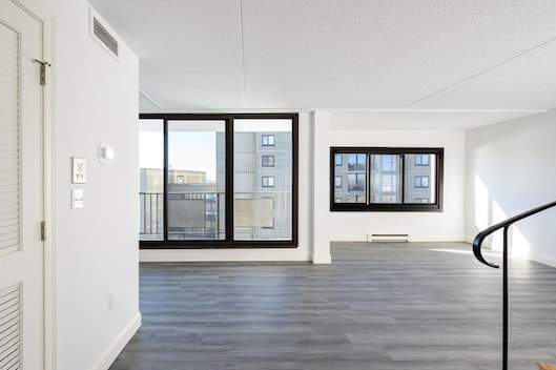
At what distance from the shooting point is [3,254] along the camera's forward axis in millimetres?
1221

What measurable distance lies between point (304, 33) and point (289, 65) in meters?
0.68

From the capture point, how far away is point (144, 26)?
2229 mm

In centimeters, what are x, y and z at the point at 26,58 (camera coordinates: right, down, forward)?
(-113, -57, 134)

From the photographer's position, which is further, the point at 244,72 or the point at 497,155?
the point at 497,155

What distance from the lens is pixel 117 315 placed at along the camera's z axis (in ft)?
7.43

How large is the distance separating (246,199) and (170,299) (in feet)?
7.40

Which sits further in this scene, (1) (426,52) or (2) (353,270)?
(2) (353,270)

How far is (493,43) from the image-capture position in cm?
261

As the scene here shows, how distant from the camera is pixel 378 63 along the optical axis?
305 cm

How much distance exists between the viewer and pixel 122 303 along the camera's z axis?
2364 mm

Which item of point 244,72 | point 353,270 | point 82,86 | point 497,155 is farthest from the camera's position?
point 497,155

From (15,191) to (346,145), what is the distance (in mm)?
6576

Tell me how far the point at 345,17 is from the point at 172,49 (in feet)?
4.71

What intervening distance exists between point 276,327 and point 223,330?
0.47 m

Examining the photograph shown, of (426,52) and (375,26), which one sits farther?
(426,52)

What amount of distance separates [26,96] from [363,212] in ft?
22.1

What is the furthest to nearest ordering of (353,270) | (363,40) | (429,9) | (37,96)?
(353,270), (363,40), (429,9), (37,96)

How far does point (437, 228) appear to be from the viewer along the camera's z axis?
23.8 ft

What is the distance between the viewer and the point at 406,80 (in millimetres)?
3563

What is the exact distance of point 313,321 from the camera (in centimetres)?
291

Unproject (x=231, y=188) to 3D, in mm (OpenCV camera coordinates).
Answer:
(-772, 63, 5100)

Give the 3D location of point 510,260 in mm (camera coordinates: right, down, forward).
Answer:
(3983, 1299, 5597)
